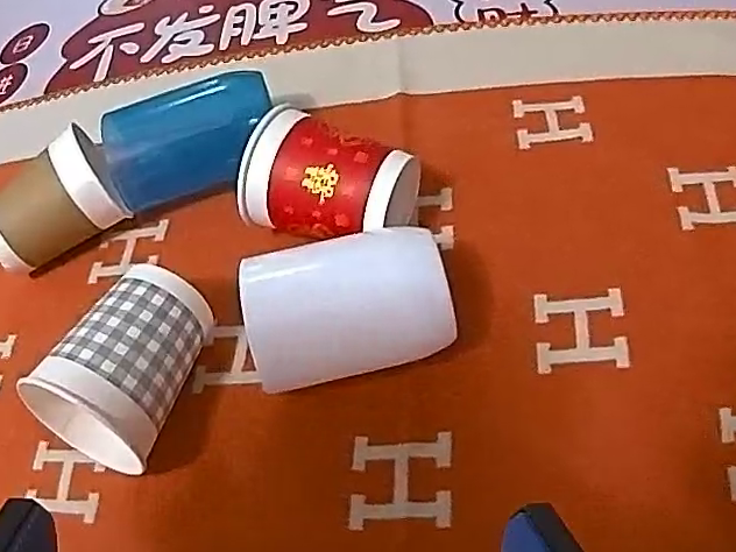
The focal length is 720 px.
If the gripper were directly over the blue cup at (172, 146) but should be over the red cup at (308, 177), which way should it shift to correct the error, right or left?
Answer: right
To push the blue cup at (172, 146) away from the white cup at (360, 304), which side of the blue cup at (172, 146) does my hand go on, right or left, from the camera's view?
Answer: right
